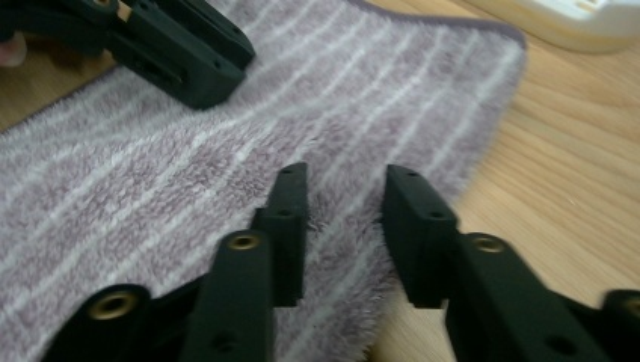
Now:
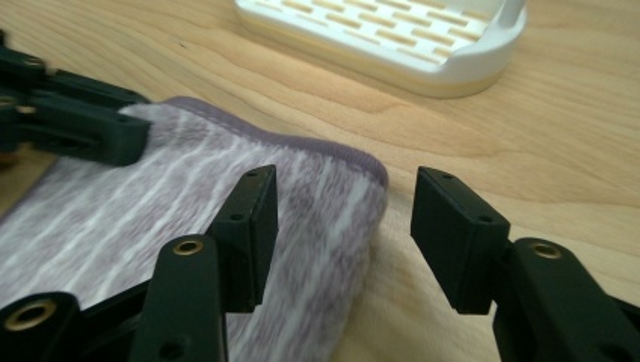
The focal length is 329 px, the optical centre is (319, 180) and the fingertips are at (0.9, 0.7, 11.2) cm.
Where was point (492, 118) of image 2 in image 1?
[623, 77]
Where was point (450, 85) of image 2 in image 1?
[591, 37]
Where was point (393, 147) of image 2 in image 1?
[525, 81]
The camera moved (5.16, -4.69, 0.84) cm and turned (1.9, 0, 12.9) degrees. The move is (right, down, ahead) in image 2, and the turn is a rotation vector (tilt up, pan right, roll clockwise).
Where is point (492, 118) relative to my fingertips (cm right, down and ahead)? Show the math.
In image 1: (623, 77)
Lens distortion: small
With the camera's turn undone = (623, 77) rotated by (-1.9, 0, -12.9) degrees = (590, 25)
Disparity in x = 590 - 492 = 98 px
Pixels from centre = 590 - 319 = 271 px
Depth = (focal length * move right - pixels from centre * move ahead) / disparity = (329 * 5.16 - 271 * 0.84) / 98 = (1697.64 - 227.64) / 98 = 1470 / 98 = 15.0 cm
Right of the camera = (x - centre x) * depth / focal length = (492 - 319) * 15.0 / 329 = 7.9 cm
Down from the camera = (y - centre y) * depth / focal length = (118 - 180) * 15.0 / 329 = -2.8 cm
Offset = (right, down, depth) - fingertips = (7.9, -2.8, 15.0) - (0.9, 0.7, 11.2) = (7.0, -3.5, 3.8) cm
Between the fingers? no
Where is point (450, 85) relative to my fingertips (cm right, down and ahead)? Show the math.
In image 1: (591, 37)
Lens distortion: small
With the camera's turn undone = (591, 37) rotated by (-1.9, 0, -12.9) degrees = (550, -6)
Disparity in x = 550 - 450 = 100 px
Pixels from centre = 550 - 319 = 231 px
Depth = (focal length * move right - pixels from centre * move ahead) / disparity = (329 * 5.16 - 231 * 0.84) / 100 = (1697.64 - 194.04) / 100 = 1503.6 / 100 = 15.0 cm
Right of the camera = (x - centre x) * depth / focal length = (450 - 319) * 15.0 / 329 = 6.0 cm
Down from the camera = (y - centre y) * depth / focal length = (85 - 180) * 15.0 / 329 = -4.3 cm
Offset = (right, down, depth) - fingertips = (6.0, -4.3, 15.0) - (0.9, 0.7, 11.2) = (5.1, -5.0, 3.8) cm
Between the fingers? no
